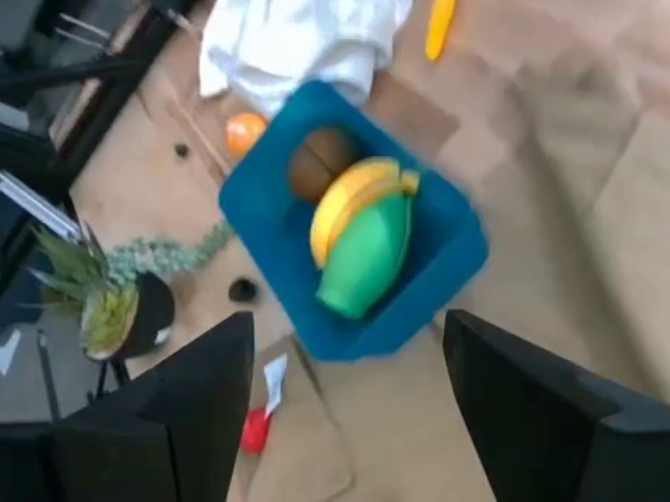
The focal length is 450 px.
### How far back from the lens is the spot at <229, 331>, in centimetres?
9.1 centimetres.

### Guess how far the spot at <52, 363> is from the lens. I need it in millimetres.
2100 millimetres.

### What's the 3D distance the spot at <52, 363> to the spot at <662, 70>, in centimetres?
248.6 centimetres.

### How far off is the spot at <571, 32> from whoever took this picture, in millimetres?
306 millimetres.

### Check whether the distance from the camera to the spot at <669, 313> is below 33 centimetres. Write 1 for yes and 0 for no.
1

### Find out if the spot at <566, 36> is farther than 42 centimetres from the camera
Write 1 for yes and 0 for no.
0

